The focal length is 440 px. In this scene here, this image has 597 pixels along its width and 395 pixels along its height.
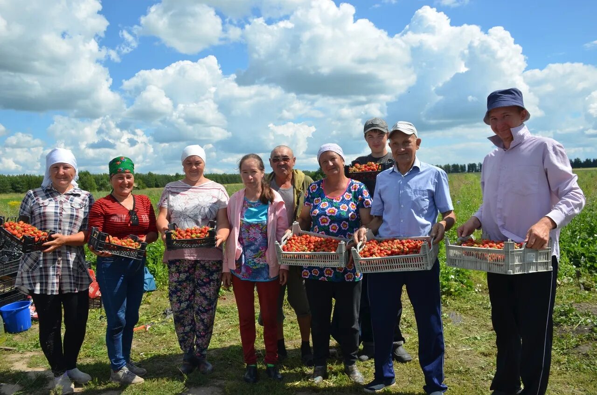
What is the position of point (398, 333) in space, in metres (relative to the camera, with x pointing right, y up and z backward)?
(1.04, -1.42, -4.54)

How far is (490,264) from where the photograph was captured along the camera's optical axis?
9.55 ft

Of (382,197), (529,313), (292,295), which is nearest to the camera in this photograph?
(529,313)

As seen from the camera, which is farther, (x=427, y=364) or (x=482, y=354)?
(x=482, y=354)

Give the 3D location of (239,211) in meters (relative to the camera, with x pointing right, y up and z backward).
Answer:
(-0.56, -0.13, -4.12)

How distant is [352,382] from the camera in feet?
13.1

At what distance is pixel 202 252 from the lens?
4145 millimetres

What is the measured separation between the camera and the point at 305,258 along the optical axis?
11.9 feet

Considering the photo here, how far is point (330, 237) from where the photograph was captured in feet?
12.7

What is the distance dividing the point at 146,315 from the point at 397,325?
373 cm

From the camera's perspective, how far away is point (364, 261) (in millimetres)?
3311

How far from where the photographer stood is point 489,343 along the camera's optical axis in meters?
4.87

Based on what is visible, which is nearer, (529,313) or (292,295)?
(529,313)

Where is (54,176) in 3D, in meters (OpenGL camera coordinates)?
(-2.23, 0.19, -4.00)

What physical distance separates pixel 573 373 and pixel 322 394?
93.2 inches

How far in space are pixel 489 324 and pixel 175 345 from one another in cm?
385

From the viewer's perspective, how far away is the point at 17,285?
12.8 ft

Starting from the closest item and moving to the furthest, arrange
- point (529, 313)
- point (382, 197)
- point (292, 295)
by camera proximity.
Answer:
point (529, 313), point (382, 197), point (292, 295)

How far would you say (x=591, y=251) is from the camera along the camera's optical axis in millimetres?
7312

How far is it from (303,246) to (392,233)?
0.76m

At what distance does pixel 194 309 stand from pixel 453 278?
416 centimetres

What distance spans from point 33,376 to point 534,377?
460cm

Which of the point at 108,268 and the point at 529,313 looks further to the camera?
the point at 108,268
